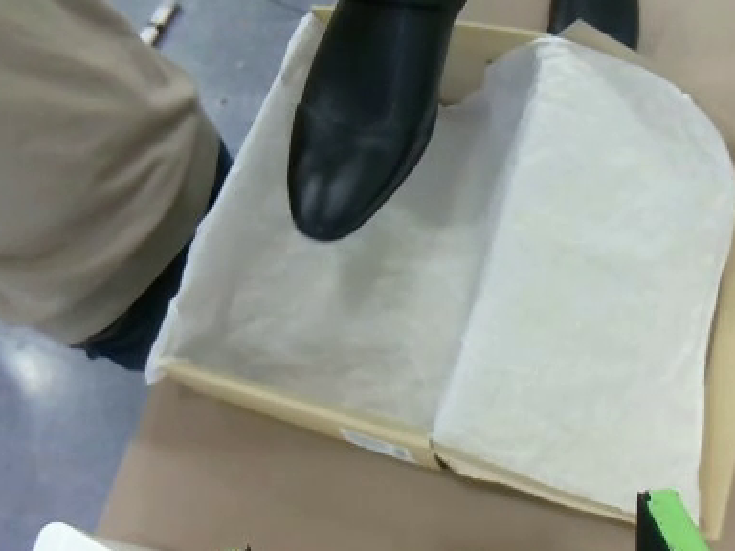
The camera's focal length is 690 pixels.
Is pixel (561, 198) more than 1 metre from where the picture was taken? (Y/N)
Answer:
N
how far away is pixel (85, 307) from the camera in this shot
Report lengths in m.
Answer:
~0.705 metres
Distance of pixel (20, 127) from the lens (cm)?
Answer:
~54.1 centimetres
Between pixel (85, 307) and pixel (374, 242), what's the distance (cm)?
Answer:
~33.1 centimetres
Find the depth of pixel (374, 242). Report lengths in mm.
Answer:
~605 millimetres
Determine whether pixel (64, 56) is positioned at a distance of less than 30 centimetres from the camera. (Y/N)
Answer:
N
